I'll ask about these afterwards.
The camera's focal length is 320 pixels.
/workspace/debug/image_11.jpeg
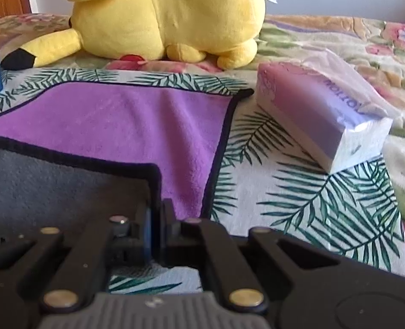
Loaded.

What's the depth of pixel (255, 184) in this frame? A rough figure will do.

11 inches

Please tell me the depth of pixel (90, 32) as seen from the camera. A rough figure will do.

20 inches

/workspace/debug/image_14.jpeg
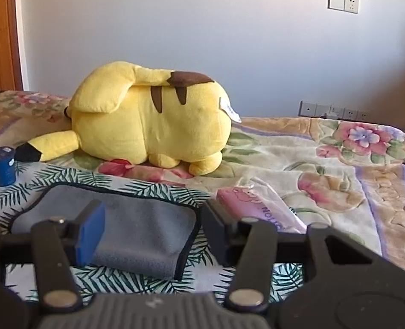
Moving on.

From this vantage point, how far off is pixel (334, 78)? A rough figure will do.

60 inches

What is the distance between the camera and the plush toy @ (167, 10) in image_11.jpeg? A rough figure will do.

20 inches

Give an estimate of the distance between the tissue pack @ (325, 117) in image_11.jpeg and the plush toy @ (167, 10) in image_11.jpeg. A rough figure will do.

14 inches

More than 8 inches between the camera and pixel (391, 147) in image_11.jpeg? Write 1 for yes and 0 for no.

1

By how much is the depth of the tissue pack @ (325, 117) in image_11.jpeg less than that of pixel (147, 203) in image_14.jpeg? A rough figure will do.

11 inches

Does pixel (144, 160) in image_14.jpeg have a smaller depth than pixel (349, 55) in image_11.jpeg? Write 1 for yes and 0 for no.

0

